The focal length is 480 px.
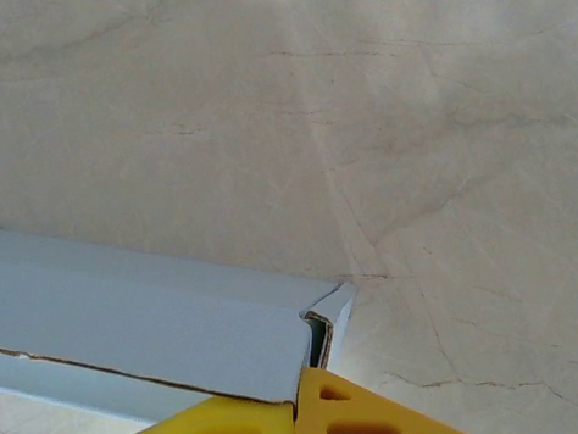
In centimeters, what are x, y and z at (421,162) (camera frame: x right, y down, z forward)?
(6.4, -2.6, 23.1)

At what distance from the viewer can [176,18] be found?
262 mm

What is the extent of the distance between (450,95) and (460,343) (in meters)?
0.12

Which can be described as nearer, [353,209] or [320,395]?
[320,395]

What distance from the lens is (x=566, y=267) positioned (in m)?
0.21

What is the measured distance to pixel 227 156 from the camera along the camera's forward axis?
9.73 inches

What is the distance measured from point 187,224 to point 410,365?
0.422 ft

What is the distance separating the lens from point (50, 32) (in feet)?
0.90

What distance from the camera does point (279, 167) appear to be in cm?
24.2

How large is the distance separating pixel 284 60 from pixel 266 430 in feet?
0.69

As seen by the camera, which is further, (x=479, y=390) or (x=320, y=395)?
(x=479, y=390)

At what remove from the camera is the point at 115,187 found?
255 millimetres

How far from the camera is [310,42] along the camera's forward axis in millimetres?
248

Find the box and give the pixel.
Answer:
(111, 322)

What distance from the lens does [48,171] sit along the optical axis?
0.862ft

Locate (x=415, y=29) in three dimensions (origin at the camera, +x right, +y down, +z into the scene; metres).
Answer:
(0.063, -0.094, 0.240)

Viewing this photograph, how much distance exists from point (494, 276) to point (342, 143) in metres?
0.10

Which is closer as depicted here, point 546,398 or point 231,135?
point 546,398
